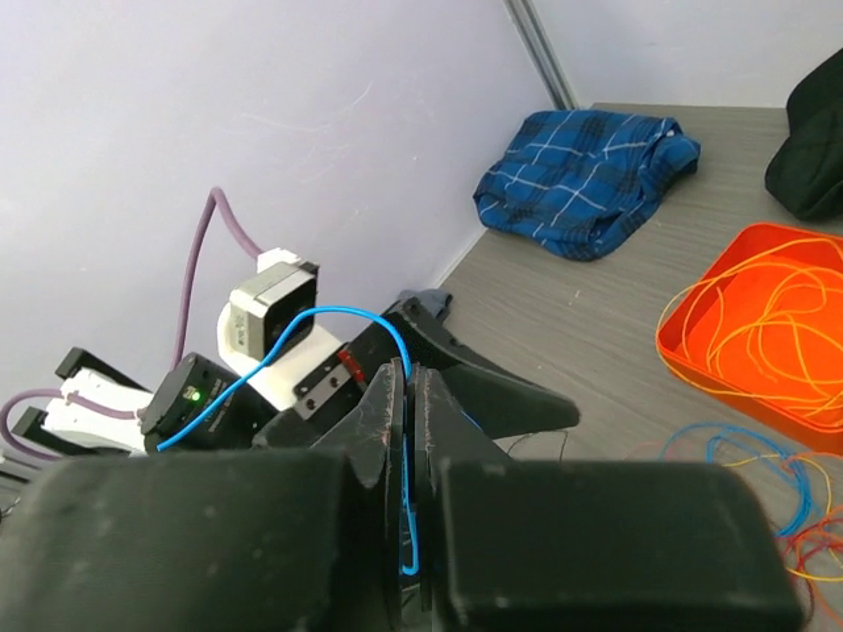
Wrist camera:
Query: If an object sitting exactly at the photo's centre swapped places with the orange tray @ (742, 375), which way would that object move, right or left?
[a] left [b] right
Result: [b]
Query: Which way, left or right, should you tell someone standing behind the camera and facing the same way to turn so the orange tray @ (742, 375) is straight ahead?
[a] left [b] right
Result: [b]
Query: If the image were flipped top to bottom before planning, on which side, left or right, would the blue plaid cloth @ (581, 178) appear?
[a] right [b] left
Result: [a]
